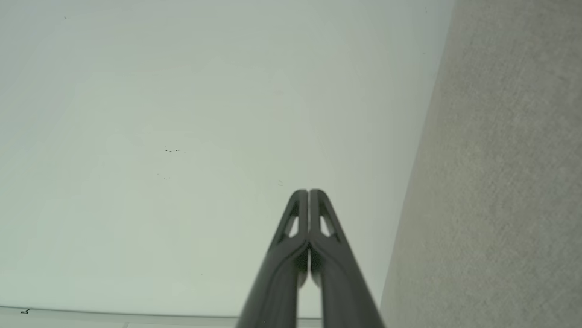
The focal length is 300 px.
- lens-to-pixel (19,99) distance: 26 inches
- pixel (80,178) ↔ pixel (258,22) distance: 24 inches
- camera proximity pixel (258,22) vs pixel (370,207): Pixel (258,22)
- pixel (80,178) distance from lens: 30 inches
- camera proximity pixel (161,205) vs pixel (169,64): Pixel (169,64)
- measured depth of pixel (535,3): 7 inches
